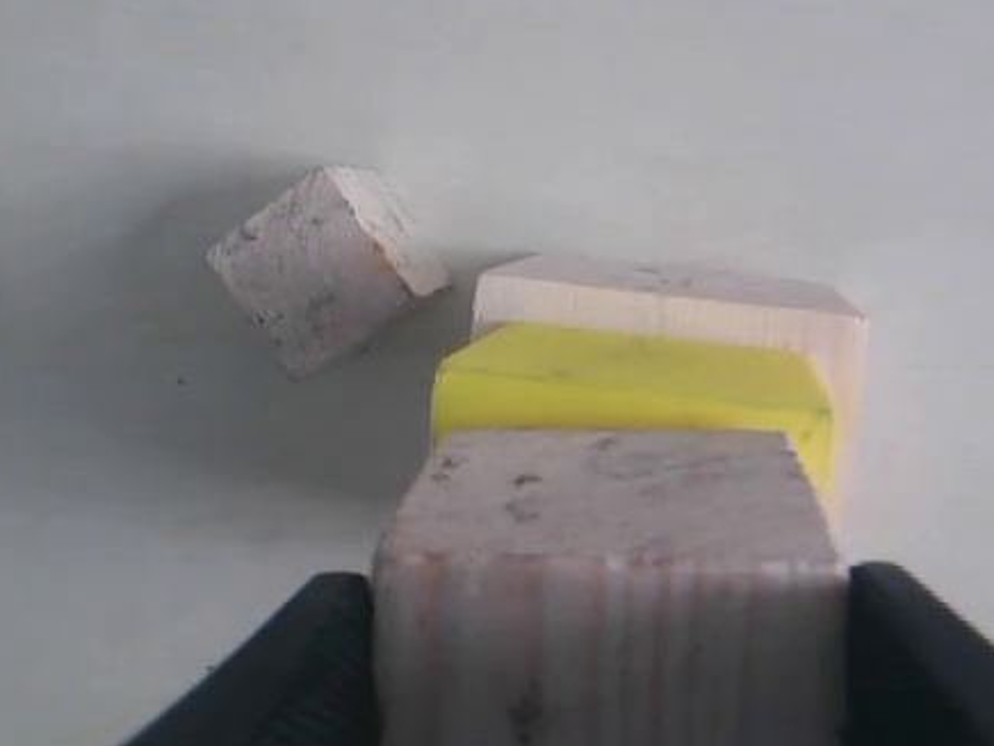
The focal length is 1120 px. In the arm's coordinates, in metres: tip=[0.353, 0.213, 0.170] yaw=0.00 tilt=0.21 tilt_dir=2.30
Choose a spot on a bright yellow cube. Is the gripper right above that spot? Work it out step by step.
Bright yellow cube: at (530, 377)
Spot straight below the gripper: (608, 656)
Gap right in the image ≈ -0.019 m
Gap up in the image ≈ 0.017 m
Image right, in the arm's axes = (cos(yaw), sin(yaw)) = (cos(0.00), sin(0.00)) = (1.000, 0.000)
Image up, in the arm's axes = (-sin(yaw), cos(yaw)) = (0.000, 1.000)
Move = gap right × image right + gap up × image up = -0.019 × (1.000, 0.000) + 0.017 × (0.000, 1.000) = (-0.019, 0.017) m
Goal = tip + move = (0.353, 0.213) + (-0.019, 0.017) = (0.334, 0.230) m
Distance to move = √((-0.019)² + 0.017²) = 0.025 m
Lined up (within 0.02 m)? 0.025 ≥ 0.02, so no
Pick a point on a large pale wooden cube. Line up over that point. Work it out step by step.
Large pale wooden cube: at (609, 610)
Spot straight below the gripper: (608, 656)
Gap right in the image ≈ 0.001 m
Gap up in the image ≈ 0.011 m
Image right, in the arm's axes = (cos(yaw), sin(yaw)) = (cos(0.00), sin(0.00)) = (1.000, 0.000)
Image up, in the arm's axes = (-sin(yaw), cos(yaw)) = (0.000, 1.000)
Move = gap right × image right + gap up × image up = 0.001 × (1.000, 0.000) + 0.011 × (0.000, 1.000) = (0.001, 0.011) m
Goal = tip + move = (0.353, 0.213) + (0.001, 0.011) = (0.354, 0.224) m
Distance to move = √(0.001² + 0.011²) = 0.011 m
Lined up already (within 0.02 m)? 0.011 < 0.02, so yes
